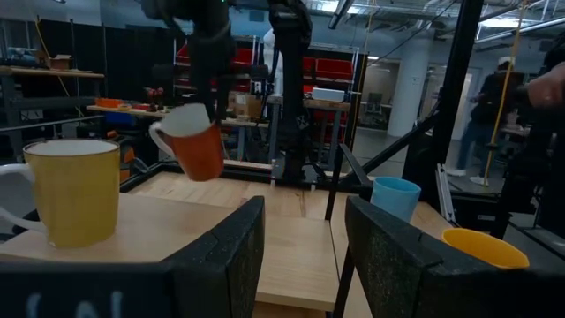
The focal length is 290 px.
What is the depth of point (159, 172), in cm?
78.4
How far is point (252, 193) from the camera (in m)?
0.701
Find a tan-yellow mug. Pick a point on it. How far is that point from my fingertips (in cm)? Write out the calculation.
Where the fingertips would meet: pixel (311, 212), depth ≈ 11.0 cm
Tan-yellow mug: pixel (76, 191), depth ≈ 31.8 cm
Ahead = object depth - fingertip depth = 31.8 - 11.0 = 20.8 cm
Right of the fingertips ≈ -24.4 cm
Down from the fingertips ≈ 1.3 cm
Straight-line distance = sqrt(ahead^2 + right^2 + down^2) = sqrt(20.8^2 + (-24.4)^2 + 1.3^2) = 32.1 cm
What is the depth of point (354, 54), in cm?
325.3
